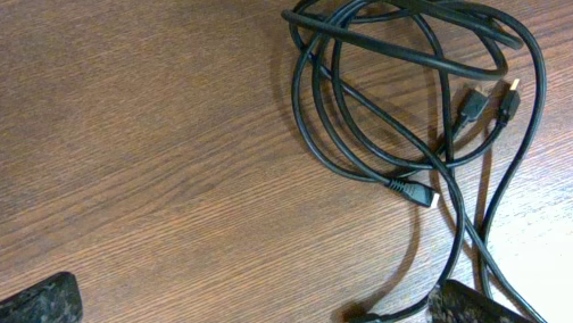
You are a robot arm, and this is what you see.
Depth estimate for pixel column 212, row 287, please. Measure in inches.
Estimated at 9.9 in.
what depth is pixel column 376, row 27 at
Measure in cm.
28.8 cm.
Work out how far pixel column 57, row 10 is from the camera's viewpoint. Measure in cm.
Estimated at 24.9 cm.
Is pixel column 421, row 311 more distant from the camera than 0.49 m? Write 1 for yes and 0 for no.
0
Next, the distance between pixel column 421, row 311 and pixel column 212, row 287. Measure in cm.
Around 14.9 cm, point to point.
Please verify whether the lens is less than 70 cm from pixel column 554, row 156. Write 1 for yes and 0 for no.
1
